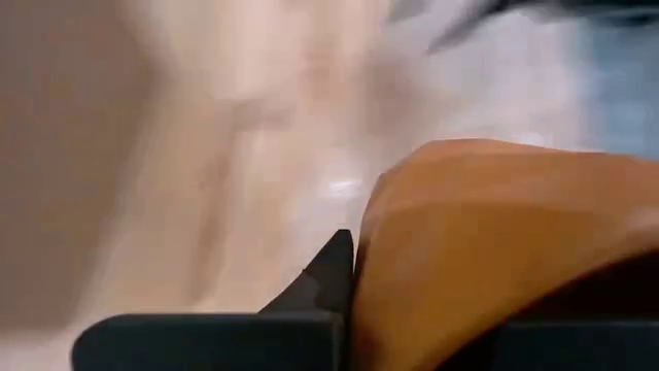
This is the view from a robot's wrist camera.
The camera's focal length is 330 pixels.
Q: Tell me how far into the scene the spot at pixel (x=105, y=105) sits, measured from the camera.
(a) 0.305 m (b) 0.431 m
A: a
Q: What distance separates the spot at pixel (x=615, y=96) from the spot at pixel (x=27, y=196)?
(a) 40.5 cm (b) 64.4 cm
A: b
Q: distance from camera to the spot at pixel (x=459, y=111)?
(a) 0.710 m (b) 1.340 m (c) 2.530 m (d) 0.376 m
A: d
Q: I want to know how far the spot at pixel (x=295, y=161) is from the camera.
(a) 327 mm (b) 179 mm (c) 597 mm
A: a
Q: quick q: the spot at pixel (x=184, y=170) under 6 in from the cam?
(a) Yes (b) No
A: b
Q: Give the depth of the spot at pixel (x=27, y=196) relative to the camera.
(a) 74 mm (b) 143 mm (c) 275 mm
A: c
